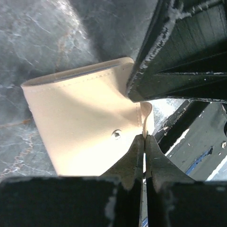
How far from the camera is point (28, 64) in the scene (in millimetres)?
135

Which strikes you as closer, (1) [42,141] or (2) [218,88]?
(2) [218,88]

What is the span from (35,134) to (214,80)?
126 millimetres

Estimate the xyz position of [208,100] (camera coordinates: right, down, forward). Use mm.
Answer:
(56, -8, 114)

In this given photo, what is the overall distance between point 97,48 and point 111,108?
0.141ft

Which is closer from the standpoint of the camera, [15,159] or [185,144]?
[15,159]

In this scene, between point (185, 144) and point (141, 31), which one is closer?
point (141, 31)

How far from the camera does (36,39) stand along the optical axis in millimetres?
131

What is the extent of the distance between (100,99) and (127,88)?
2.0 centimetres

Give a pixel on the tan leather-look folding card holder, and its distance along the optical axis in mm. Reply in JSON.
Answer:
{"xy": [80, 113], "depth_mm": 143}

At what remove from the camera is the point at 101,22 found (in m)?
0.14

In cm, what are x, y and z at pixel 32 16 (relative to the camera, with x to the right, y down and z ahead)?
(-4.5, -5.5, 12.5)

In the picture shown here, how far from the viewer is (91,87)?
13.9cm

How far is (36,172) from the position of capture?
0.559ft

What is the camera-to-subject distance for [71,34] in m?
0.14

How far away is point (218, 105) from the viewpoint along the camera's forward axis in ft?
0.75

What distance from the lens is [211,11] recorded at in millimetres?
78

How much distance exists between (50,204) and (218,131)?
10.27 inches
